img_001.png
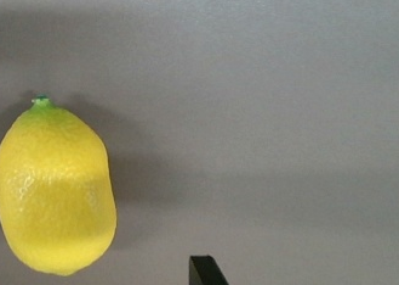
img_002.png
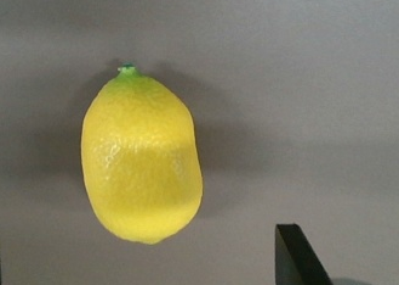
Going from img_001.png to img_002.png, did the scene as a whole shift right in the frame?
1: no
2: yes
2
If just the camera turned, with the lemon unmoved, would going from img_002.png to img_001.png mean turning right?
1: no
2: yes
2
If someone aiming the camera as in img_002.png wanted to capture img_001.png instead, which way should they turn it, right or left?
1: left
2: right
2
